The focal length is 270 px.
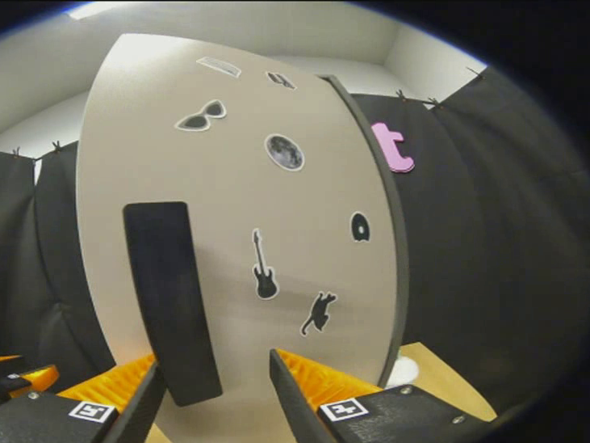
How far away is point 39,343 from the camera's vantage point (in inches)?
21.40

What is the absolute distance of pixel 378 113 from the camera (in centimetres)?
103.2

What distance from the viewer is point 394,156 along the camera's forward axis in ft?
3.33

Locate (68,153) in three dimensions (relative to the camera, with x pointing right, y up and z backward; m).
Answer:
(-0.973, 0.409, -0.788)

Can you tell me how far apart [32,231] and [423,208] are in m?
1.63

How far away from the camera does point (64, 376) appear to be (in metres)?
0.58

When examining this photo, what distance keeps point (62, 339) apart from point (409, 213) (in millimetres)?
1567

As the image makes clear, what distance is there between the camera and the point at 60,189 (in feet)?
2.48

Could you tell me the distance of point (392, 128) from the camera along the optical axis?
102.8 cm

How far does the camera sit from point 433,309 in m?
0.96

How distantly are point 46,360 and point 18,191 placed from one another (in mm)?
905

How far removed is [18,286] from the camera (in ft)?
1.79

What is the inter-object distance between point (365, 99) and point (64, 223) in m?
1.42

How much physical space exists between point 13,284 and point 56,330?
0.31 metres

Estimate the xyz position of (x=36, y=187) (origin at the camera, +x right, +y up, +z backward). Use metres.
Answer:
(-1.092, 0.238, -0.688)

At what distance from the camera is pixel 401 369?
20.76 inches

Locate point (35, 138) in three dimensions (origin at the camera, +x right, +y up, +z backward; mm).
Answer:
(-1835, 862, -1095)

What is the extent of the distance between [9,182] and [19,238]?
13.03 inches
